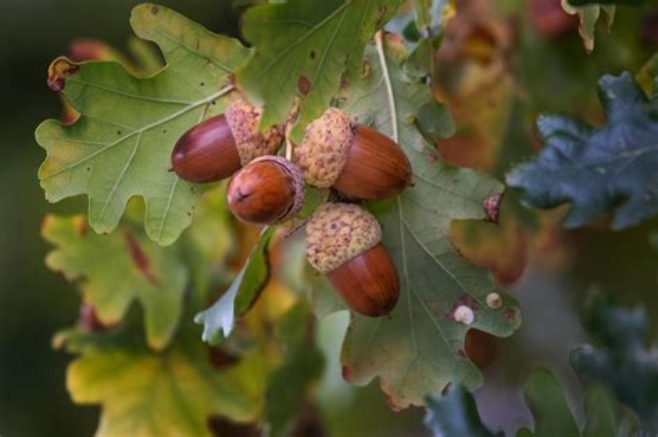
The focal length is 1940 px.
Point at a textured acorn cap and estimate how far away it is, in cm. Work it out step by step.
Position in the image: (325, 147)
Opposite edges: (310, 183), (342, 111)
Size in pixels = sqrt((342 - 310)**2 + (183 - 111)**2) = 79 px
Physical size ~ 1.9 cm
Depth = focal length * physical size / size in pixels = 1940 * 1.9 / 79 = 46.7 cm
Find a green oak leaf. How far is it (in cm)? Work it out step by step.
Position in the image: (419, 253)
Opposite edges: (397, 39), (422, 403)
Size in pixels = sqrt((422 - 397)**2 + (403 - 39)**2) = 365 px
Physical size ~ 9.4 cm
Depth = focal length * physical size / size in pixels = 1940 * 9.4 / 365 = 50.0 cm
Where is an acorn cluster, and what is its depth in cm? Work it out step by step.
Position in the image: (286, 185)
Opposite edges: (206, 121), (397, 276)
Size in pixels = sqrt((397 - 206)**2 + (276 - 121)**2) = 246 px
Physical size ~ 6.1 cm
Depth = focal length * physical size / size in pixels = 1940 * 6.1 / 246 = 48.1 cm
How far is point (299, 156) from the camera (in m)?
0.477
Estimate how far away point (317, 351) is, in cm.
66.2
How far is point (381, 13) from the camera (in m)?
0.473
